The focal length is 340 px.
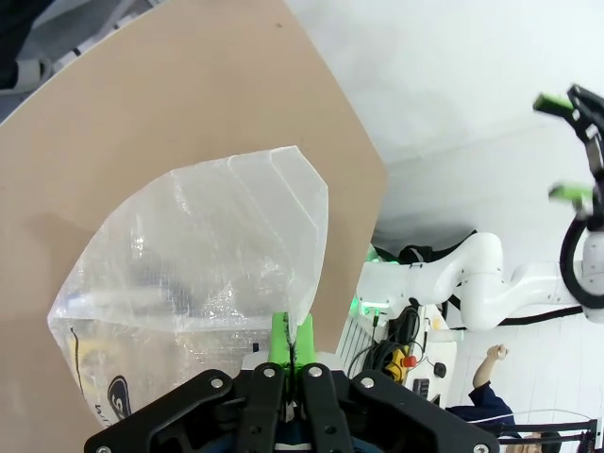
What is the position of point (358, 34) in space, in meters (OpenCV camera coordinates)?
(0.189, -0.659, 1.006)

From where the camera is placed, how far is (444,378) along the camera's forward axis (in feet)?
4.156

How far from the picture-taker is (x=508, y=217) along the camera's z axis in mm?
1515

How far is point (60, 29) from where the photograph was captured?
97.9cm

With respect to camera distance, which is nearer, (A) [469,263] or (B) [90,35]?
(A) [469,263]

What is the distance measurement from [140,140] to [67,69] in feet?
0.399

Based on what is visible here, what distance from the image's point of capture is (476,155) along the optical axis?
1268mm

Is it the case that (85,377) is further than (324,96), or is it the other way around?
(324,96)

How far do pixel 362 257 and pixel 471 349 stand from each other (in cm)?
198.4

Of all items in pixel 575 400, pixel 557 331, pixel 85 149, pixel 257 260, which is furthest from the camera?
pixel 557 331

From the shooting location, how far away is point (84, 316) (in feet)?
0.752

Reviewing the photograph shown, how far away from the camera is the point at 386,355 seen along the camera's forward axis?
94.5 centimetres

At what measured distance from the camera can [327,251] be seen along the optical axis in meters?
0.597

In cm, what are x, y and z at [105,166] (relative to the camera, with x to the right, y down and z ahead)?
(-20.5, -6.8, 31.4)

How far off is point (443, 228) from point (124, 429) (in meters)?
1.899

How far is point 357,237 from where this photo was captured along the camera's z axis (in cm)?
67.8

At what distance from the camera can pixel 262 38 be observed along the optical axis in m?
0.518

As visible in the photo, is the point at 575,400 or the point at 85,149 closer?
the point at 85,149

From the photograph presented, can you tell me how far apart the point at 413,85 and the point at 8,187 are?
120.2cm

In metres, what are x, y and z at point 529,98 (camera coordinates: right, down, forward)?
(0.797, -0.464, 0.946)

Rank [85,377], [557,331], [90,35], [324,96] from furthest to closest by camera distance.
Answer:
[557,331]
[90,35]
[324,96]
[85,377]

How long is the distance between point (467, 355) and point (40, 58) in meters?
2.960

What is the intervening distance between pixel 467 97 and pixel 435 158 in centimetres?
35.1
